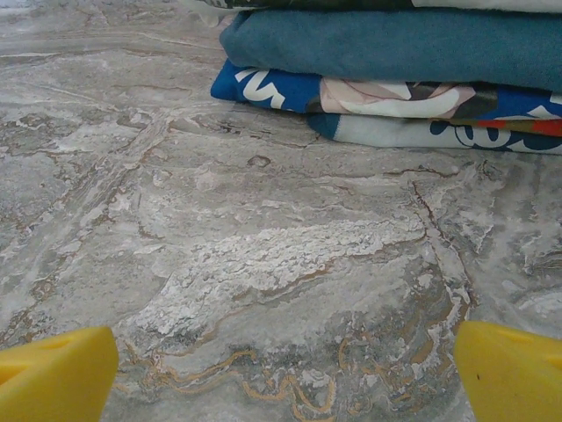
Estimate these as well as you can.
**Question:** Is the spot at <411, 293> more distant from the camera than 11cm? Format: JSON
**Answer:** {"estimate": true}

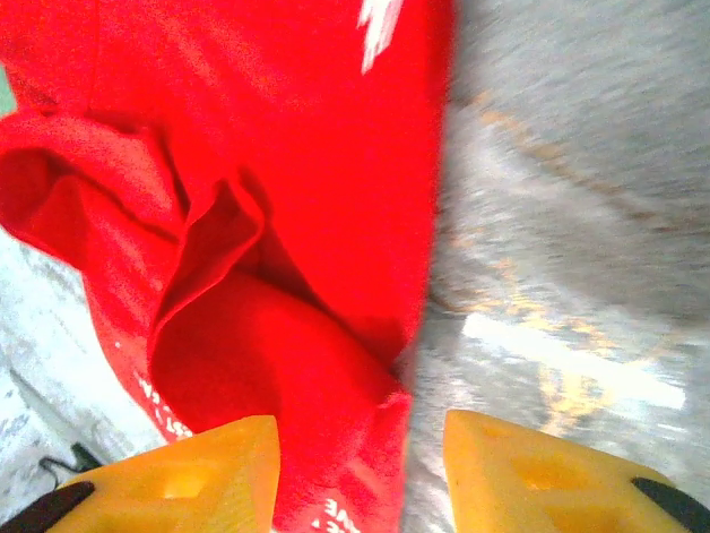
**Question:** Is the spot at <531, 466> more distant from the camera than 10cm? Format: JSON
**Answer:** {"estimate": false}

